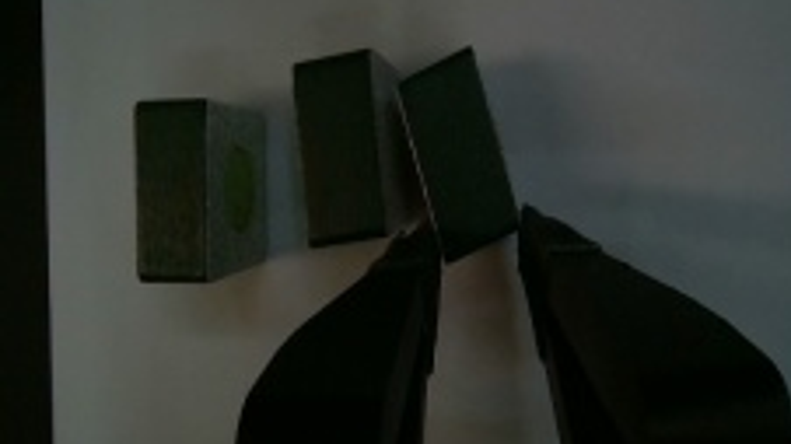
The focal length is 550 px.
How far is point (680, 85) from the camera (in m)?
0.159
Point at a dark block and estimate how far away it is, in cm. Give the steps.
Location: (456, 145)
Opposite edges: (417, 167), (498, 144)
Size in pixels = sqrt((498 - 417)**2 + (167 - 144)**2) = 84 px
True size ~ 2.0 cm
Depth = focal length * true size / size in pixels = 550 * 2.0 / 84 = 13.1 cm
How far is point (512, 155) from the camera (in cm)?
16.5
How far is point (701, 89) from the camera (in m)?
0.159
